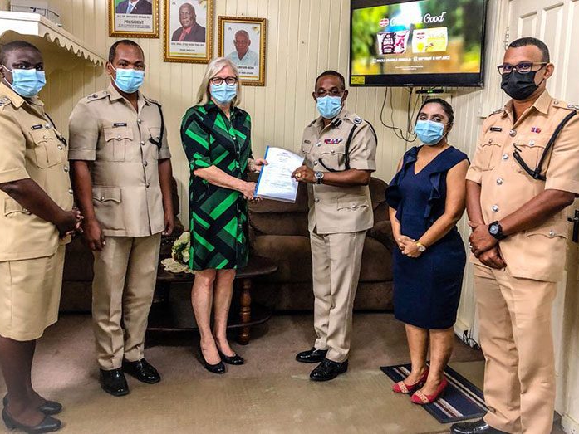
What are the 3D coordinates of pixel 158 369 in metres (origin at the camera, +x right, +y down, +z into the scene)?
(-0.67, 0.78, 2.82)

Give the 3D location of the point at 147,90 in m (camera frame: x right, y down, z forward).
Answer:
(-1.05, -0.93, 4.07)

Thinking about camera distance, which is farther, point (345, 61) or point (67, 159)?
point (345, 61)

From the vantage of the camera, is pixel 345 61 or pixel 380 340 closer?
pixel 380 340

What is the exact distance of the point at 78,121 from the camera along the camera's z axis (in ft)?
7.72

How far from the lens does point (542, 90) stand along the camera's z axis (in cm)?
198

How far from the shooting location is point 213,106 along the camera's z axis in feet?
8.53

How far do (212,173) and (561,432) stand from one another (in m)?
1.88

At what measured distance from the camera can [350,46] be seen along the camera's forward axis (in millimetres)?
3866

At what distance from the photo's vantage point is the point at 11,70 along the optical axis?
2.01m

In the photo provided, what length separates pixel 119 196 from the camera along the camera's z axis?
7.93 feet

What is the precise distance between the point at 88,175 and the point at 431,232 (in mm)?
1480

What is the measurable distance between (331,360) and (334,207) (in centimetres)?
78

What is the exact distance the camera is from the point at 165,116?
415 centimetres

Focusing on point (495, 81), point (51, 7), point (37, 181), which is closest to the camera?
point (37, 181)

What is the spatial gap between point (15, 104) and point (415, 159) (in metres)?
1.62

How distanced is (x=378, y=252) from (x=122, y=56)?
2.08 m

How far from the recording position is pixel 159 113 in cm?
259

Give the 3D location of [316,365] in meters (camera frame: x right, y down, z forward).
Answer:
(0.15, 0.79, 2.91)

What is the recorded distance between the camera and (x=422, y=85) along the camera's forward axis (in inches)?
135

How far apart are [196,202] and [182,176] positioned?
1.67m

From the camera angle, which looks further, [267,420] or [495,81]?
[495,81]

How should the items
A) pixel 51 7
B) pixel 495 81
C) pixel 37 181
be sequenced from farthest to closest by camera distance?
pixel 51 7
pixel 495 81
pixel 37 181
